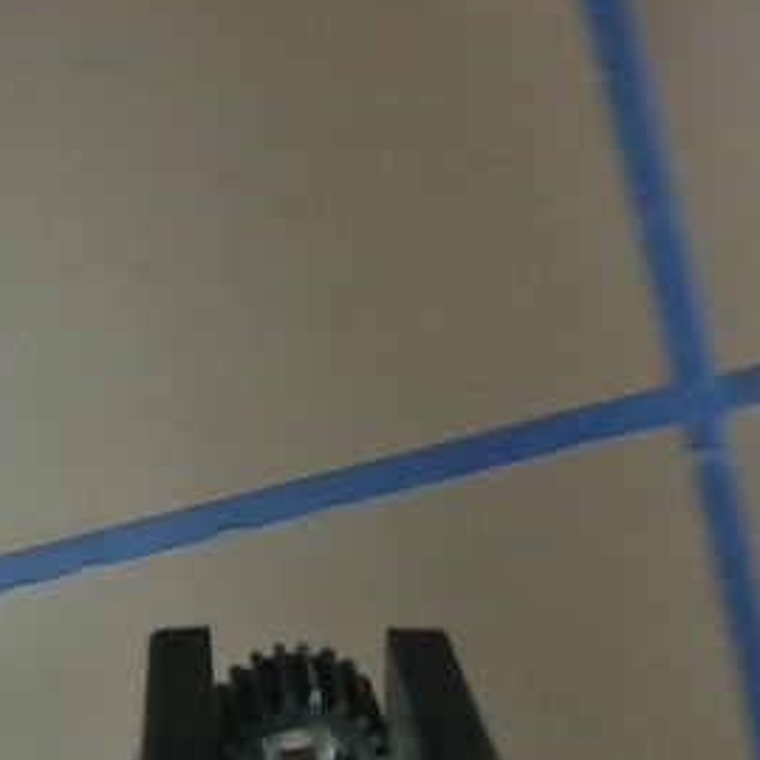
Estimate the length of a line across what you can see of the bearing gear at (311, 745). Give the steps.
True size ≈ 1.6 cm
Edges: (224, 745), (385, 745)
Size in pixels = 385 − 224 = 161 px
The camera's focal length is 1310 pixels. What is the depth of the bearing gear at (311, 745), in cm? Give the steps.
Depth = focal length × true size ÷ size in pixels = 1310 × 1.6 ÷ 161 = 13.0 cm
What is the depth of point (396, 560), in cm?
32.5
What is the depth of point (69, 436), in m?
0.316
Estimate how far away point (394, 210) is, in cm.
29.6
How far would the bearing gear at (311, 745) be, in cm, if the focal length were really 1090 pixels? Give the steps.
Depth = focal length × true size ÷ size in pixels = 1090 × 1.6 ÷ 161 = 10.8 cm
